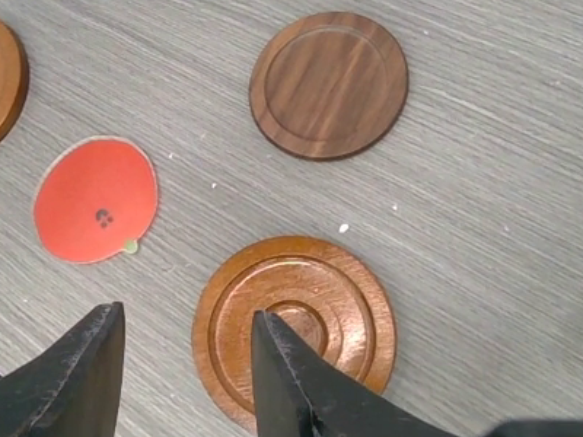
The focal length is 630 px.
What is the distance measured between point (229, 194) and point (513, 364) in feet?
0.577

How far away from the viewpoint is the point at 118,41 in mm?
409

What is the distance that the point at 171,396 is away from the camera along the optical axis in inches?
13.83

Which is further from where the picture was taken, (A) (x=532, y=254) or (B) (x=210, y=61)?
(B) (x=210, y=61)

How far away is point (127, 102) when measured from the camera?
39.8 centimetres

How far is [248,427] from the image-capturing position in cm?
33.2

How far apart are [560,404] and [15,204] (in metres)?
0.335

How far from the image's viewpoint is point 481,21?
372 mm

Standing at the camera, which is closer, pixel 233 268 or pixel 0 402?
pixel 0 402

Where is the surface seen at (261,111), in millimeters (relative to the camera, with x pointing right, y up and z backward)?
(-19, 62, -375)

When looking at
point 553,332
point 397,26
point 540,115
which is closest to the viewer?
point 553,332

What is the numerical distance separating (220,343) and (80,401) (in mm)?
257

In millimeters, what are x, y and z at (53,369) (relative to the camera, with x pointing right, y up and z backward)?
(-38, -24, -96)

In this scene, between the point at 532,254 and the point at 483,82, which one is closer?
the point at 532,254

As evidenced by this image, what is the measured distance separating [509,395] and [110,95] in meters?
0.290

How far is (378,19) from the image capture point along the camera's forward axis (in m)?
0.382

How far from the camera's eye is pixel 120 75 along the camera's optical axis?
1.324ft

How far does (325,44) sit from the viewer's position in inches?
14.86

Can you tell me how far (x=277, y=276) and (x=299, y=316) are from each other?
2.5cm

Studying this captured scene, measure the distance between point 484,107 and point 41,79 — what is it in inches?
10.99

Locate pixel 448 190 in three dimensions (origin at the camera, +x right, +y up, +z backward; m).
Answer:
(0.081, 0.015, -0.354)

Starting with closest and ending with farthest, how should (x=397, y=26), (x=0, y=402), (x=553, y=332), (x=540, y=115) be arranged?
1. (x=0, y=402)
2. (x=553, y=332)
3. (x=540, y=115)
4. (x=397, y=26)

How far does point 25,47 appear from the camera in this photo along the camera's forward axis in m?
0.421
